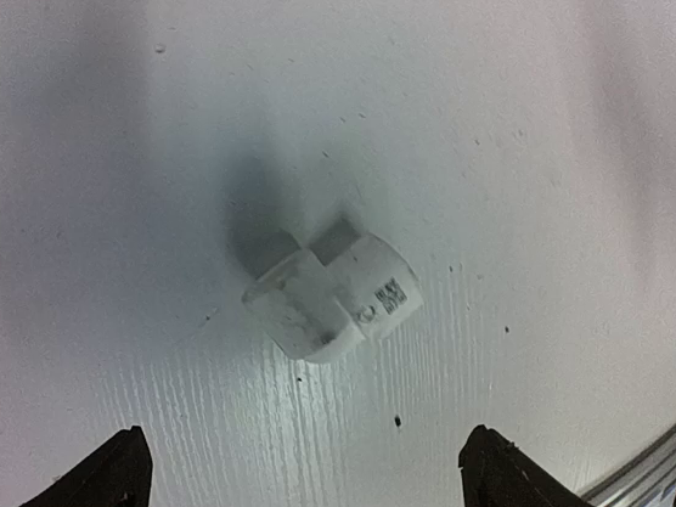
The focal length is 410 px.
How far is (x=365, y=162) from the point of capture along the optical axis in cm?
18.3

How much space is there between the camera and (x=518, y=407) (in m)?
0.23

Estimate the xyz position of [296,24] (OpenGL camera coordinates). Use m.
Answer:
(-0.018, 0.104, -0.168)

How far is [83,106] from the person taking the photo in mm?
142

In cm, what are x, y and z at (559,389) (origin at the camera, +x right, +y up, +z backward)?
(14.9, -9.1, -24.1)

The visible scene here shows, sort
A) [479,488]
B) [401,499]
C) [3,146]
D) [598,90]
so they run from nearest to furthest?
[479,488], [3,146], [401,499], [598,90]

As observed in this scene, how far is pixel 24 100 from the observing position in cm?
13.2

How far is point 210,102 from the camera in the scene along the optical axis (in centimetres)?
16.0

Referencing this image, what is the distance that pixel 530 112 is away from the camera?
0.21 m

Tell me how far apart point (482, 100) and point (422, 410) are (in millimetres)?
166

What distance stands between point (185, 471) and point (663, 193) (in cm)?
38.9

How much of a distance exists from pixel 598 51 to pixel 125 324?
13.32 inches

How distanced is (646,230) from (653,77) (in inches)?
5.31

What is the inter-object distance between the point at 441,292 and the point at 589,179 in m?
0.14

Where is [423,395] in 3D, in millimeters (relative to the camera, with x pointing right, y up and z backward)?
(45, -74, -205)

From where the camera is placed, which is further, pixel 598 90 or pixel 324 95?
pixel 598 90

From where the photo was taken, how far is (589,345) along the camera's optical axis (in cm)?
24.7

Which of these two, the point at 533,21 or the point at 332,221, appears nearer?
the point at 332,221

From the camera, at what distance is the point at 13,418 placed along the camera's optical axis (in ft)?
0.46

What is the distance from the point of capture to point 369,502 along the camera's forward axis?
20.1cm

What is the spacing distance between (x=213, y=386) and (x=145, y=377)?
3.0 cm

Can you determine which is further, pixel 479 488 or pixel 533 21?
pixel 533 21

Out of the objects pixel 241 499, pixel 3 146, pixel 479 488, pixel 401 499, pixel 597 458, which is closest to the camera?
pixel 479 488
